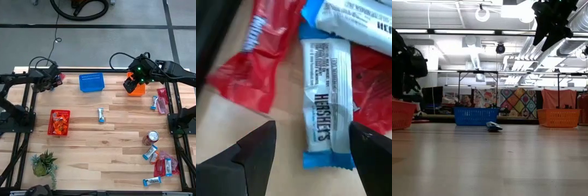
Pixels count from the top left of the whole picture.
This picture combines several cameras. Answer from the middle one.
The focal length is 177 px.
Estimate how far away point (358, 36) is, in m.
0.106
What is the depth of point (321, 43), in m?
0.108
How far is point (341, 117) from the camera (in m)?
0.103
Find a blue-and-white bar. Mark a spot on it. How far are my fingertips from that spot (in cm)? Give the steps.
Where the fingertips would meet: pixel (314, 130), depth ≈ 11.0 cm
Blue-and-white bar: pixel (326, 103), depth ≈ 10.4 cm
Ahead = object depth - fingertip depth = 10.4 - 11.0 = -0.6 cm
Right of the fingertips ≈ 0.7 cm
Down from the fingertips ≈ -1.7 cm
Straight-line distance = sqrt(ahead^2 + right^2 + down^2) = sqrt((-0.6)^2 + 0.7^2 + (-1.7)^2) = 1.9 cm
